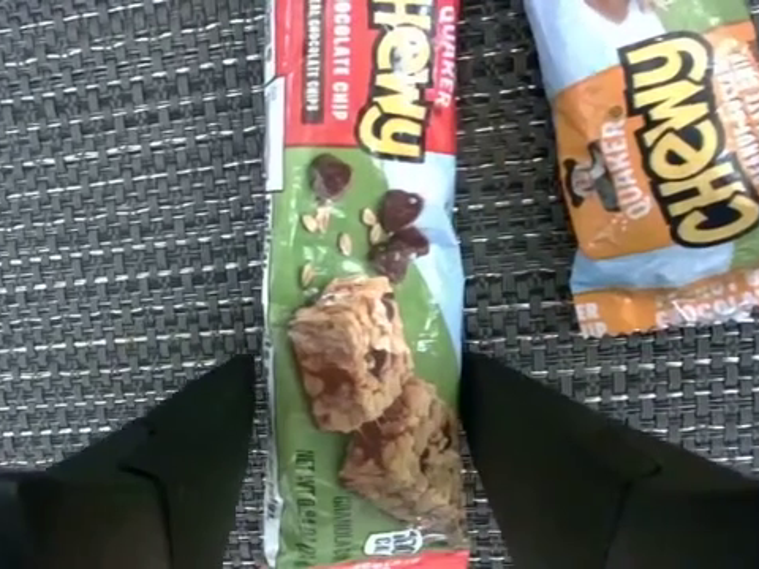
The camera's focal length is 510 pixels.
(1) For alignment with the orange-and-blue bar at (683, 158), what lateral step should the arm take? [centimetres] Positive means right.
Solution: +4.8
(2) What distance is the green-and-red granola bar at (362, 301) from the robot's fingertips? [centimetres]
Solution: 2.4
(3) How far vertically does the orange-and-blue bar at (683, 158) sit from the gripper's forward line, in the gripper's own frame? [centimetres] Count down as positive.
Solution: -4.8
